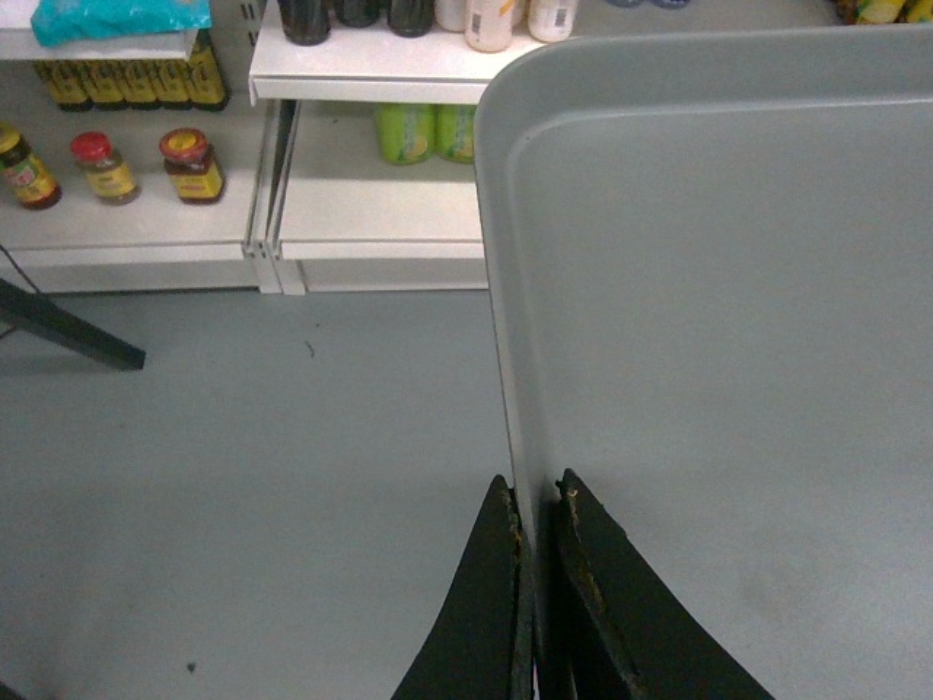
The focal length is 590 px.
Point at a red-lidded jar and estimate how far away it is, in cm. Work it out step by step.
Location: (193, 166)
Edge pixels: (169, 176), (215, 157)
Span in the image = √((215 - 169)² + (176 - 157)²) = 50 px
Real span ≈ 7.8 cm
Distance = focal length × real span / span in the image = 590 × 7.8 / 50 = 92.0 cm
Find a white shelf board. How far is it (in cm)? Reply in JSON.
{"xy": [368, 64], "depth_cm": 81.6}
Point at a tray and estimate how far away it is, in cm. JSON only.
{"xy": [704, 204], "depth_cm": 14.1}
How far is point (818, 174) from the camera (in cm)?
14.4
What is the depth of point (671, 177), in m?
0.145
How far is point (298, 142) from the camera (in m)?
1.110
